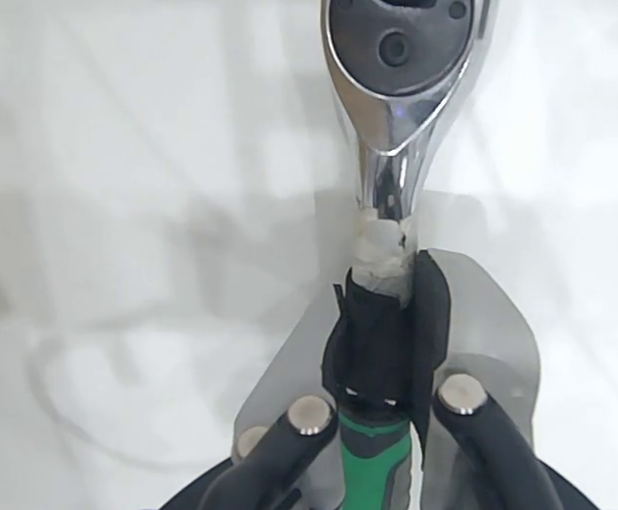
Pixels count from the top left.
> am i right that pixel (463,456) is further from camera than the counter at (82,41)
No
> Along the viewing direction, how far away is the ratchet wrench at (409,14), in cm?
7.5 centimetres
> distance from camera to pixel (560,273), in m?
0.123 metres
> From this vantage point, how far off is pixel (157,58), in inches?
4.8 inches
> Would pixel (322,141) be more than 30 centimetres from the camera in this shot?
No
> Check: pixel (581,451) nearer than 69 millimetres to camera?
No
